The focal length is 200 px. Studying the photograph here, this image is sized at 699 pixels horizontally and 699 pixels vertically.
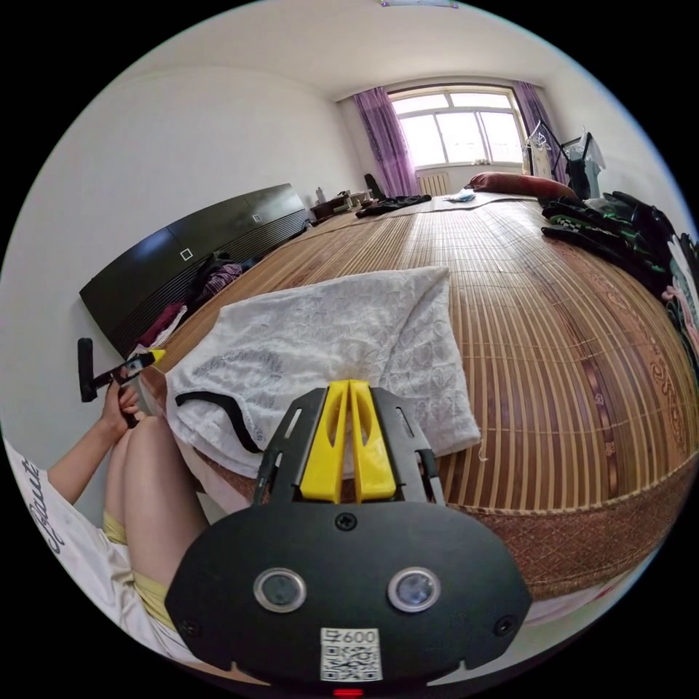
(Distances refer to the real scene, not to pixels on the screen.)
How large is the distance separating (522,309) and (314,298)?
463 millimetres

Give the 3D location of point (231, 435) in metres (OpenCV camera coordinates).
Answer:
(-0.177, 0.119, 0.279)

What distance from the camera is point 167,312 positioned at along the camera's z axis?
3.588 feet

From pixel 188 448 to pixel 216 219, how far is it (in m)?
2.501

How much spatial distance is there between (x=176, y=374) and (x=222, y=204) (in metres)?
2.442

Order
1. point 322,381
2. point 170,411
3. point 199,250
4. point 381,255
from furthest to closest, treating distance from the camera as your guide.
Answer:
point 199,250 > point 381,255 > point 170,411 > point 322,381

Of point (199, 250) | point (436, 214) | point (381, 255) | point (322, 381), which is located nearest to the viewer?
point (322, 381)

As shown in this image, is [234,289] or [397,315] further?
[234,289]

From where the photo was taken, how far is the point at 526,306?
0.287 m

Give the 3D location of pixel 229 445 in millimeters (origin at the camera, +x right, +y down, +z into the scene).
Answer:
(-177, 134, 271)

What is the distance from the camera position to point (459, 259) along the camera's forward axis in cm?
49.4

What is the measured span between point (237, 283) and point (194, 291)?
22.56 inches

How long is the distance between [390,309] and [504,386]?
0.239 metres

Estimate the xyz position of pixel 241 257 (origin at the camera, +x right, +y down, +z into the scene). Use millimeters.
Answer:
(-1207, -1187, 2057)

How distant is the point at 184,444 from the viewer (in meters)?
0.331

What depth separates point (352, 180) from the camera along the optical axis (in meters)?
4.098

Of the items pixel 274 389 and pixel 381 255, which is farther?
pixel 381 255

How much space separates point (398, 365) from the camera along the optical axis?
29.8 cm

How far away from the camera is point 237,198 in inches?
73.98

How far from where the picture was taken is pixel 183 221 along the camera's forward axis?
1.417m

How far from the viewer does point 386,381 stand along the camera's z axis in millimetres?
287

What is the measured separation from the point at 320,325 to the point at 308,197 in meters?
3.837
